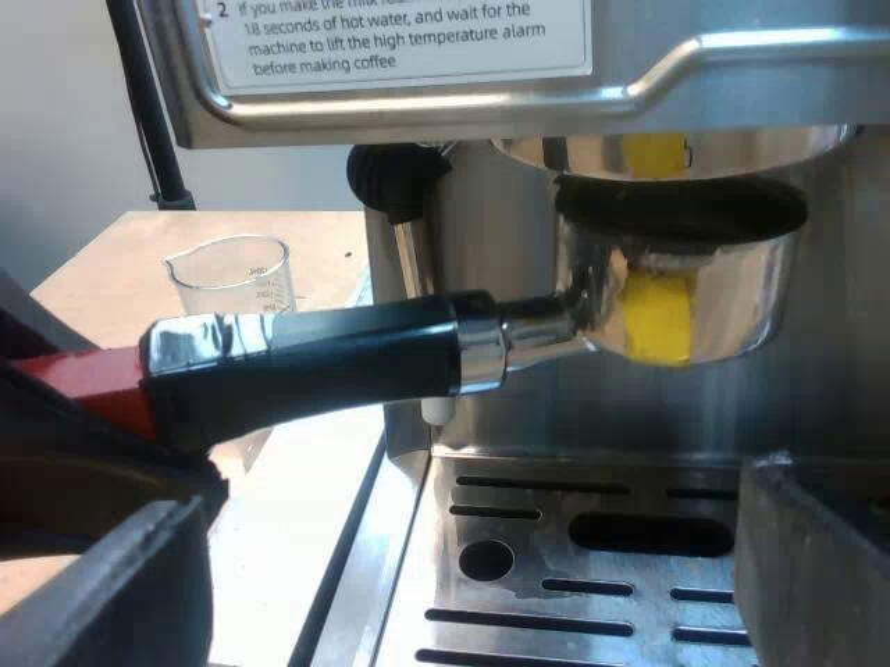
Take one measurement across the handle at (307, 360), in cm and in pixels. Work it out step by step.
Physical size ≈ 8.3 cm
Edge pixels: (148, 394), (498, 321)
Size in the image = √((498 − 148)² + (394 − 321)²) = 358 px
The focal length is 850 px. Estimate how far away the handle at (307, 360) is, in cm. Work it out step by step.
Depth = focal length × physical size / size in the image = 850 × 8.3 / 358 = 19.7 cm
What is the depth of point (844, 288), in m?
0.284
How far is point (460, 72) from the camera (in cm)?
15.4
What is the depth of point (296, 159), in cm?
115.1
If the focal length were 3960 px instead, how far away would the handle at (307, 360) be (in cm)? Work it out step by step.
Depth = focal length × physical size / size in the image = 3960 × 8.3 / 358 = 91.8 cm
